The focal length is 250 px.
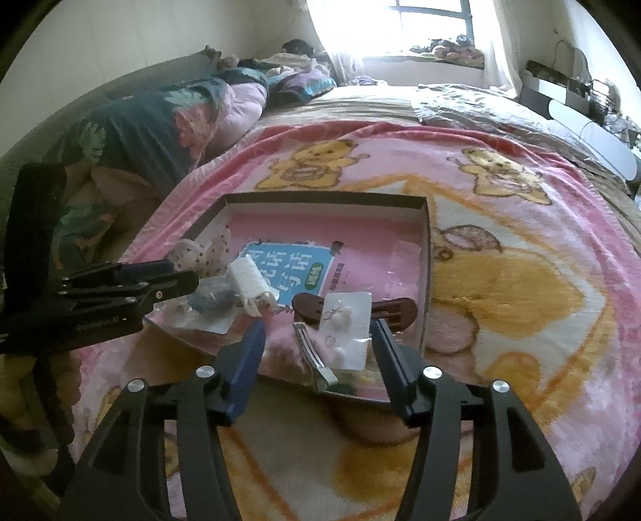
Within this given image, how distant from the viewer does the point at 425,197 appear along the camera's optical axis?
0.857 feet

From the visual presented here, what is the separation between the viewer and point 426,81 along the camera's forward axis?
1.838 m

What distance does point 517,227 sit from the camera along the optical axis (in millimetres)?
251

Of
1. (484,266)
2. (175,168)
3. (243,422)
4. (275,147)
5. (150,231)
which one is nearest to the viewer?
(243,422)

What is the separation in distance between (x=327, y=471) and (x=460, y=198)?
1.203 ft

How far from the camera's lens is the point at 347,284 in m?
0.240

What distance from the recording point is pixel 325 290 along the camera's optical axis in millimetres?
240

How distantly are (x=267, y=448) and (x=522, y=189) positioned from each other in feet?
1.639

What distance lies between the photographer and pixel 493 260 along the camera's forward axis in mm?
227

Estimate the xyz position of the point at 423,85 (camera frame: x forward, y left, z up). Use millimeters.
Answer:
(1082, -627, 1059)

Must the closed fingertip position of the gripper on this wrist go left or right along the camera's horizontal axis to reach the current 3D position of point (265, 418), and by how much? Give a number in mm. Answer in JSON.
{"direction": "left", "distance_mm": 43}

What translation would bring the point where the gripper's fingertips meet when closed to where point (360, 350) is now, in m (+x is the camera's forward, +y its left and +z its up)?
(0.036, -0.029, -0.025)

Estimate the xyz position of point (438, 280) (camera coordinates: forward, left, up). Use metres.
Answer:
(0.229, -0.123, -0.017)

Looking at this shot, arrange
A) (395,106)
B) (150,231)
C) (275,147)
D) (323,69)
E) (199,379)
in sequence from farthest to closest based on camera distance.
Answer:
1. (323,69)
2. (395,106)
3. (275,147)
4. (150,231)
5. (199,379)

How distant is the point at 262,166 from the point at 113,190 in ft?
1.253

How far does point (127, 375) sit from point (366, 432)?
26.3cm

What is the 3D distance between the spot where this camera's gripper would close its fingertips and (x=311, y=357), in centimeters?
2.4

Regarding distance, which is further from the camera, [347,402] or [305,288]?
[305,288]

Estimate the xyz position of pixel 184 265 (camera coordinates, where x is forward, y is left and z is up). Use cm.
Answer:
(26.0, 15.7, -0.3)

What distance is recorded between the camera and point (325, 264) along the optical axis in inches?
10.37

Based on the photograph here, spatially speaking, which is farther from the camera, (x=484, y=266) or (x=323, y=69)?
(x=323, y=69)

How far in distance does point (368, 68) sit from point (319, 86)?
1447 mm

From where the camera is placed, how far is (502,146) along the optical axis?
16.11 inches

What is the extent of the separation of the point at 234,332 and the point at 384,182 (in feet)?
1.015

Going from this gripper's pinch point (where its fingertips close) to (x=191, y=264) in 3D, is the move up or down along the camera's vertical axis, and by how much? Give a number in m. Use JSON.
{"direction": "up", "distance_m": 0.035}

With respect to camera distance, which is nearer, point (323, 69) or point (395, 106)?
point (395, 106)

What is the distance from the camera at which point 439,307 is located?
20.9cm
